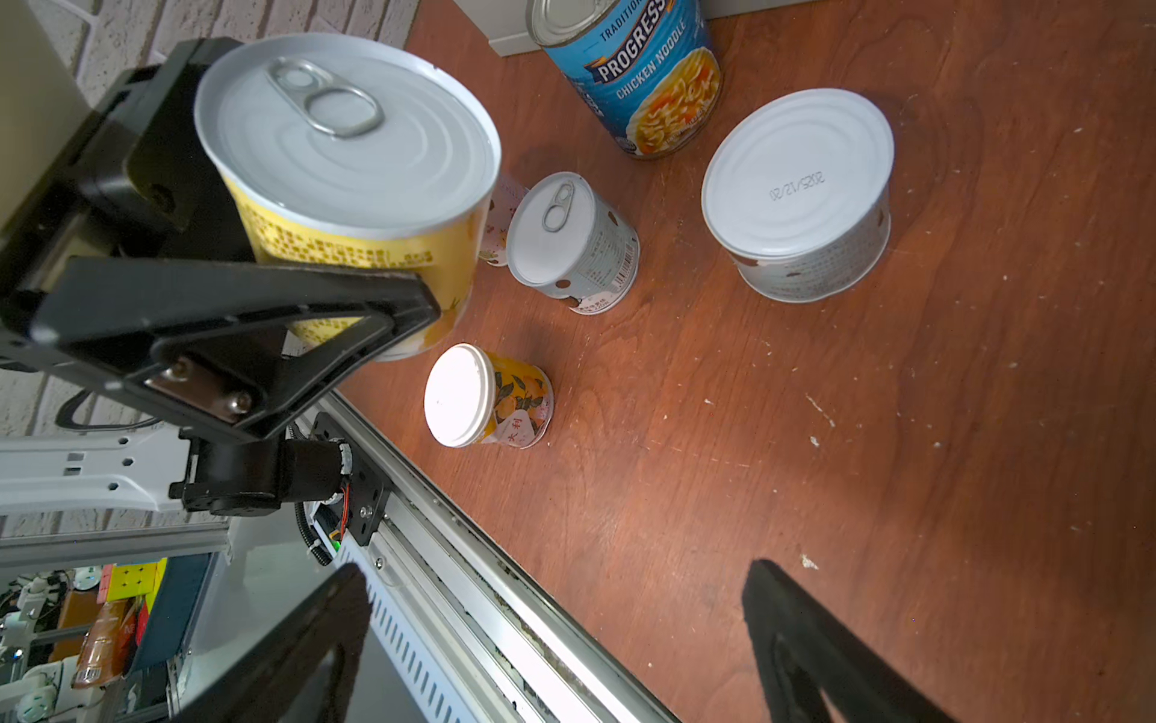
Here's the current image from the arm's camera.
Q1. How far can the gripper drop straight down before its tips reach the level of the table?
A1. 16.8 cm.

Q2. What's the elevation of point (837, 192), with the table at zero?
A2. 6.1 cm.

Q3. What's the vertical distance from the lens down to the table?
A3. 25.0 cm.

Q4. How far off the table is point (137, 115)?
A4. 24.7 cm.

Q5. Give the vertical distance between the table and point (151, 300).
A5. 23.7 cm.

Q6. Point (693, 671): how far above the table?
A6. 0.0 cm.

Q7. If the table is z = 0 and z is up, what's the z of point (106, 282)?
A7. 24.5 cm.

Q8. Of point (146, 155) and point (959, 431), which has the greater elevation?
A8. Point (146, 155).

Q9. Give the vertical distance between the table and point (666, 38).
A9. 7.3 cm.

